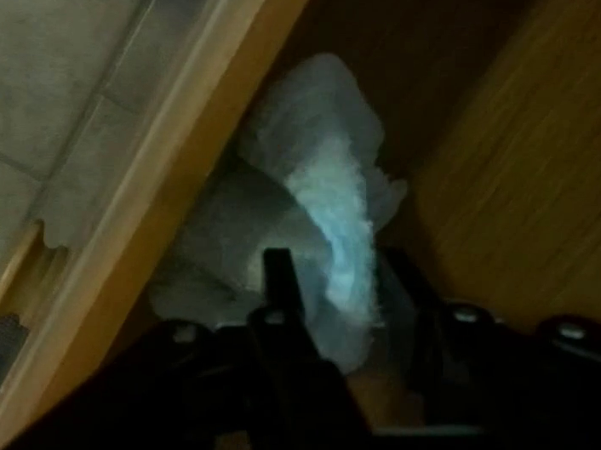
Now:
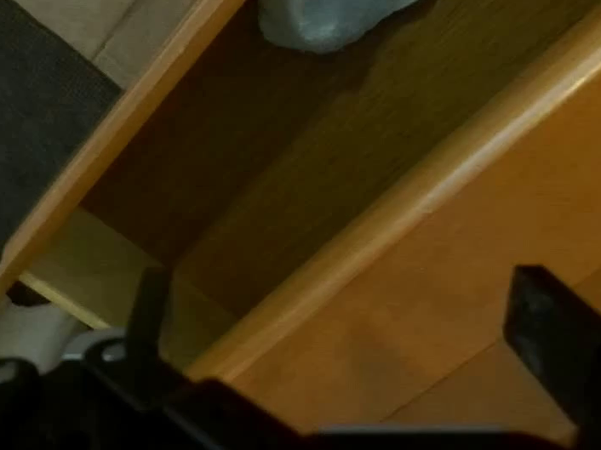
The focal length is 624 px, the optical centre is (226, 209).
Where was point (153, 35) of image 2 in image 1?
[61, 236]
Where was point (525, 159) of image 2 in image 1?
out of view
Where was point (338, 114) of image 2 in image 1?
hidden
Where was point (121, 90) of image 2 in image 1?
hidden
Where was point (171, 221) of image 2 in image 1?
out of view
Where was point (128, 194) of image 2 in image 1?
out of view
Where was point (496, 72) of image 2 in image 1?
[511, 293]
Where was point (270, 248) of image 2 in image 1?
out of view
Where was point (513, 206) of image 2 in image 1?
out of view
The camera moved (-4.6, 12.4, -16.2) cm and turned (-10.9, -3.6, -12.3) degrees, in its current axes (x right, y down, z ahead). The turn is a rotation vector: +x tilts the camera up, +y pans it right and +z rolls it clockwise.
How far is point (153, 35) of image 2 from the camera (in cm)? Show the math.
In image 1: (61, 236)
Lens distortion: small
Without the rotation = (61, 236) rotated by (10.9, 3.6, 12.3) degrees = (111, 86)
Parallax in y = 86 - 35 = 51 px
Pixels from centre = 86 - 209 = -123 px
Depth = (focal length * move down - pixels from centre * move ahead) / parallax = (624 * 12.4 - (-123) * (-16.2)) / 51 = (7737.6 - 1992.6) / 51 = 5745 / 51 = 112.6 cm
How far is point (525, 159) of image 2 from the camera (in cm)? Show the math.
In image 1: out of view, so can't triangulate
Estimated depth ≈ 26.8 cm
